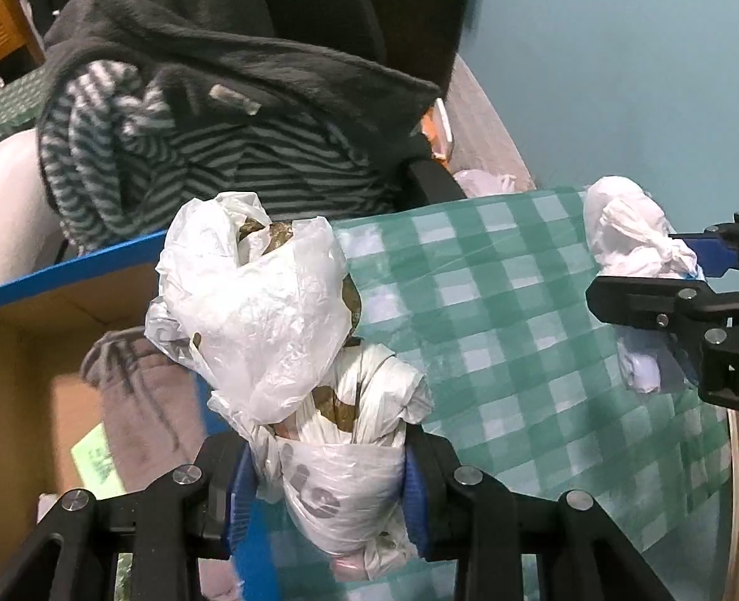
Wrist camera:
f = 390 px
Prompt: closest to cam between the point at x=472, y=123 and the point at x=537, y=212? Answer in a sentence.
Response: That would be the point at x=537, y=212.

Prompt: Calculate the distance from the point at x=245, y=299 to the point at x=398, y=428. [inches] Tell me briefly.
Response: ~2.0 inches

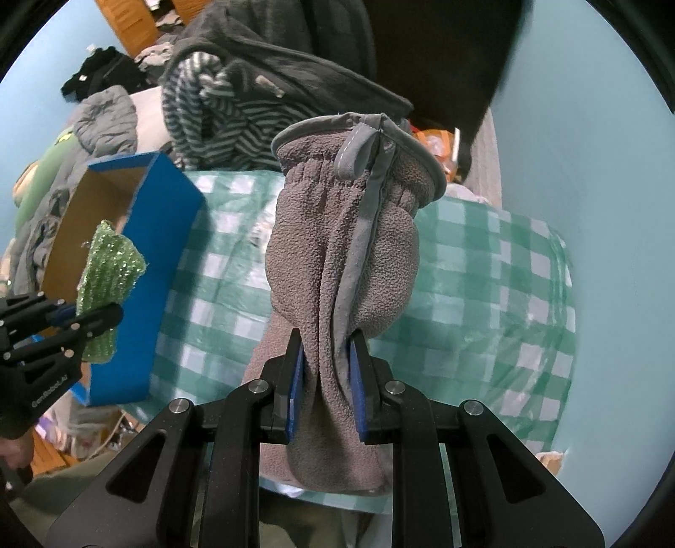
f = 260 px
Prompt: closest to cam between the point at x=289, y=375 and the point at x=249, y=467? Answer in a sentence.
Response: That would be the point at x=249, y=467.

Prompt: Calculate the distance from the point at x=342, y=232 to the point at x=289, y=375. [inches] Tell me briefly.
Response: ~2.4 inches

